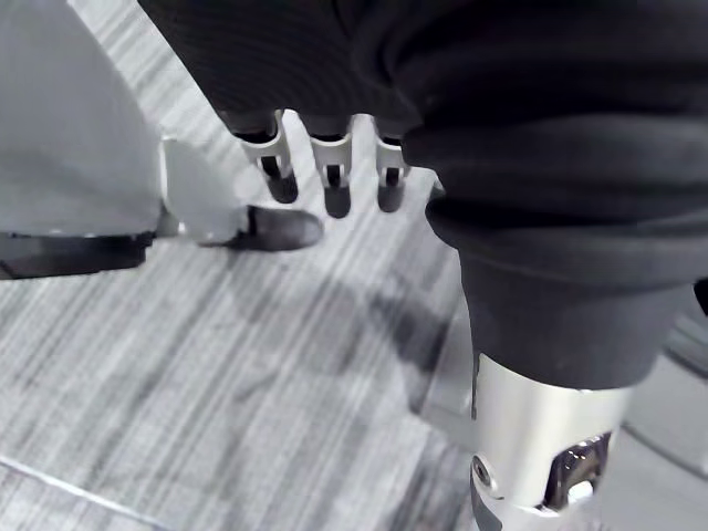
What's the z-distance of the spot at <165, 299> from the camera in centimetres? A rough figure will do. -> 49 cm.
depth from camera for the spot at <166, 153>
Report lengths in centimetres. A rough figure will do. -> 23 cm.
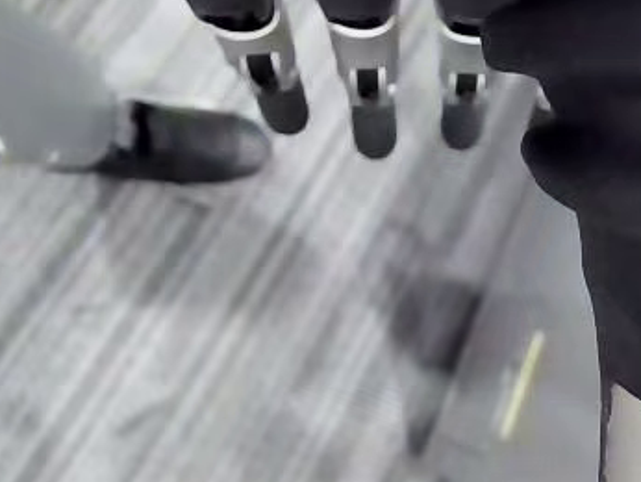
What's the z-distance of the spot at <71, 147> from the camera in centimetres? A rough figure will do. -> 34 cm.
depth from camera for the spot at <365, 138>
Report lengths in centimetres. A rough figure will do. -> 18 cm.
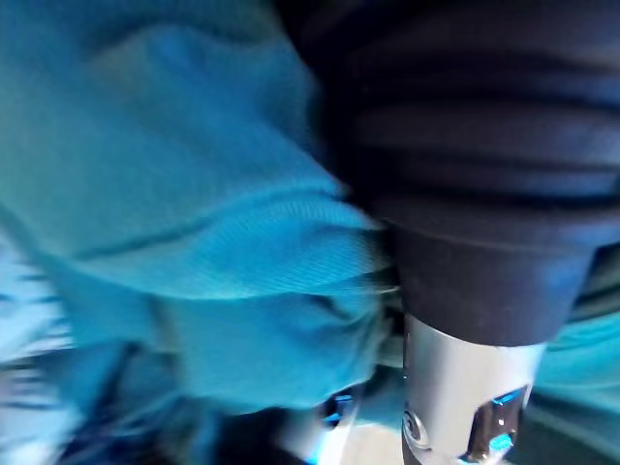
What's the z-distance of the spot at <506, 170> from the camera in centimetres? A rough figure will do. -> 5 cm.
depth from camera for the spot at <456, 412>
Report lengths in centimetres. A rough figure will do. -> 7 cm.
